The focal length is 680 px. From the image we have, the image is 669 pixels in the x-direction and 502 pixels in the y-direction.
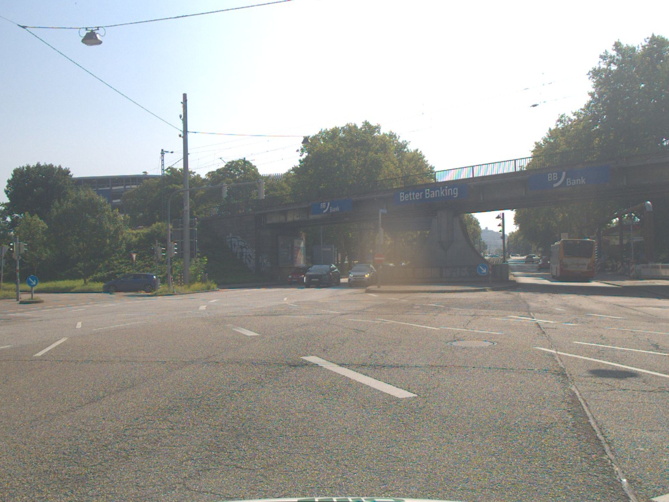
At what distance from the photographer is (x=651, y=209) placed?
6185 centimetres

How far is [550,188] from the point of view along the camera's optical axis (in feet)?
131

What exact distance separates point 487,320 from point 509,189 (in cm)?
2925

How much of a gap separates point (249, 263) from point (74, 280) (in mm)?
19269

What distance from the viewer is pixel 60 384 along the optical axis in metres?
8.15

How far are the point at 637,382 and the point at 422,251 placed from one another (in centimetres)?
3979

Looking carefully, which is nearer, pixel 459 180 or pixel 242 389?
pixel 242 389

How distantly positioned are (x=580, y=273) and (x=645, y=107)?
25484 mm

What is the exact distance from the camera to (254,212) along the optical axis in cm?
6340

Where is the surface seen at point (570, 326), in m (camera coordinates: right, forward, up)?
(4.80, 13.88, -1.47)

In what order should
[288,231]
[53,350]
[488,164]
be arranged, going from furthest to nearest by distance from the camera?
[288,231]
[488,164]
[53,350]

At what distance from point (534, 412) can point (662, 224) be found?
61690 millimetres

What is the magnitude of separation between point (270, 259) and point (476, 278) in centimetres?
2449

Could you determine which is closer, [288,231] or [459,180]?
[459,180]

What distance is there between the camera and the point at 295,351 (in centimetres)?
1020

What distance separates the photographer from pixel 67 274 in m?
71.4

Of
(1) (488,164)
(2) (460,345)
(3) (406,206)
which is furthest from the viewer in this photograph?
(3) (406,206)

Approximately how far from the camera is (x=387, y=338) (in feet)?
37.8

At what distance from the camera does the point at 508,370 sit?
846 cm

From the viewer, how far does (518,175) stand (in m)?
42.8

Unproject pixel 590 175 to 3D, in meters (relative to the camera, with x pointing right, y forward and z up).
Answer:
(14.20, 37.92, 4.01)

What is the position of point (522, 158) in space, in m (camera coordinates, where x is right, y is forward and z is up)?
(11.44, 41.53, 5.36)

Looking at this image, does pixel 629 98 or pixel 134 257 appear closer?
pixel 134 257
